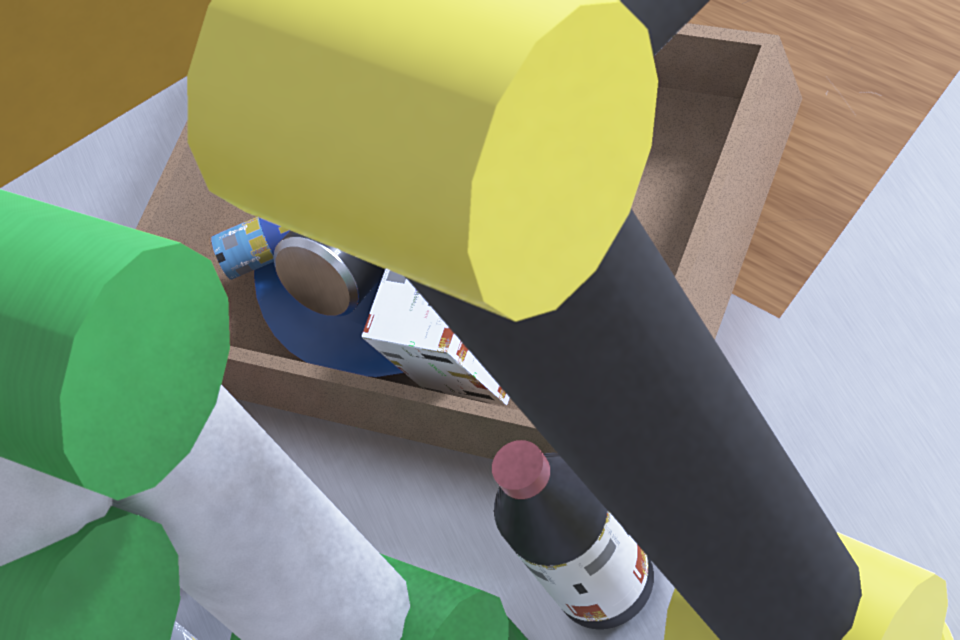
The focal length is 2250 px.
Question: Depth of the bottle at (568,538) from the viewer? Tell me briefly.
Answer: I'd say 4.2 feet.

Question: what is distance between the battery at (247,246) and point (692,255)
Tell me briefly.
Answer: Roughly 1.1 feet in a straight line.

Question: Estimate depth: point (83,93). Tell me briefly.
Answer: 9.2 feet, roughly.

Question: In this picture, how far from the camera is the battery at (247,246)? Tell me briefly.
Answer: I'd say 5.0 feet.

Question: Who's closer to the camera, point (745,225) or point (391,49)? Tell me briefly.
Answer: The nearer one is point (391,49).

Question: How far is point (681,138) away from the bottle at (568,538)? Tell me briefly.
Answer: It's about 1.2 feet.

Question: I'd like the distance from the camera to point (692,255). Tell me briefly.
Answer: Somewhere near 4.6 feet.

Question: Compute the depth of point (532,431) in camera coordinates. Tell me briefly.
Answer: It's 4.5 feet away.

